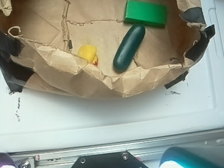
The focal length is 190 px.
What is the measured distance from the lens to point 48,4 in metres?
0.300

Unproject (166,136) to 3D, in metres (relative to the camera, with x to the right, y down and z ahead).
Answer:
(0.085, 0.080, 0.296)

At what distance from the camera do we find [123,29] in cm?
30.9

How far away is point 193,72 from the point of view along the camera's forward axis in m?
0.316

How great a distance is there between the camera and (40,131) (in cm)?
27.2

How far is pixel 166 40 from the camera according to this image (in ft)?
1.009

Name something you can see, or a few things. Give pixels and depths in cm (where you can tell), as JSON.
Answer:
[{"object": "paper wall", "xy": [98, 81]}, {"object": "green block", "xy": [146, 13], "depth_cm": 30.0}]

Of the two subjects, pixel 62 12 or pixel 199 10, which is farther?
pixel 62 12

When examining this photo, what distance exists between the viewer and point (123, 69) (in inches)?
11.64

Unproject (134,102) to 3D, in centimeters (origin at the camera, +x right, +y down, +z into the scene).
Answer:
(3.4, 2.9, 29.6)

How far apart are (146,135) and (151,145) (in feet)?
0.060

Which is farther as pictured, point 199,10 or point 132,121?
point 132,121

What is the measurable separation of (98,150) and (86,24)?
0.199 metres

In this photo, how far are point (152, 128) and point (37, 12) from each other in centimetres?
25.9

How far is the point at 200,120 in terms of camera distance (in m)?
0.304

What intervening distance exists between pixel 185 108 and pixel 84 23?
20.8 cm

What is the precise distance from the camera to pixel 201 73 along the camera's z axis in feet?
1.042
